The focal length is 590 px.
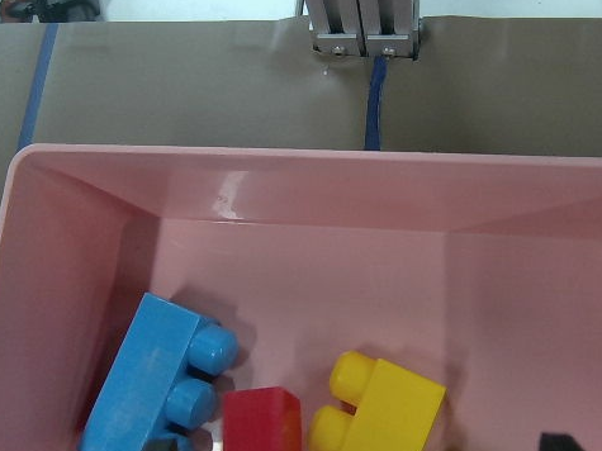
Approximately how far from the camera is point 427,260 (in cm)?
34.3

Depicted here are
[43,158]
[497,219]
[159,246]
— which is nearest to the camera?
[43,158]

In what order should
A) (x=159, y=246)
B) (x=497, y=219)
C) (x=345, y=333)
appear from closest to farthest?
(x=497, y=219) < (x=345, y=333) < (x=159, y=246)

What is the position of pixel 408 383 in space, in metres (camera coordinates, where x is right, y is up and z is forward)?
(0.055, -0.081, 0.298)

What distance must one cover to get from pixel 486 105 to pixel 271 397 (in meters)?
0.216

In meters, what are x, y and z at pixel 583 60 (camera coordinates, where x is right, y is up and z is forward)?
(0.172, 0.101, 0.357)

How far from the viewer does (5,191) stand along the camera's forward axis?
291 millimetres

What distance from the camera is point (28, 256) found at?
0.995 ft

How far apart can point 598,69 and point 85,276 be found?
332 mm

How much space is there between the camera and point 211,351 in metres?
0.326

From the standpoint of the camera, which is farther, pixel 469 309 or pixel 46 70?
pixel 46 70

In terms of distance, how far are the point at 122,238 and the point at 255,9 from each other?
0.227 metres

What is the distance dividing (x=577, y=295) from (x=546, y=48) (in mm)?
153

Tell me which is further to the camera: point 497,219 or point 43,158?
point 497,219

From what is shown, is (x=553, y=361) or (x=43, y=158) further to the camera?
(x=553, y=361)

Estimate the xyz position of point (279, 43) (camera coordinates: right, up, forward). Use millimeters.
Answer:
(-14, 122, 399)

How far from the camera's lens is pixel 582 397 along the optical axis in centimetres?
31.1

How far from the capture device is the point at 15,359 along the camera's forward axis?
297mm

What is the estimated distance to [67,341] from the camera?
33.6 cm

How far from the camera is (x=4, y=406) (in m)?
0.290

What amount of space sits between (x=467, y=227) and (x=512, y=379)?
3.45 inches

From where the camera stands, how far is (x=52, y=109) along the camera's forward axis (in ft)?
1.382

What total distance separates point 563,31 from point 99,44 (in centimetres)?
31.3
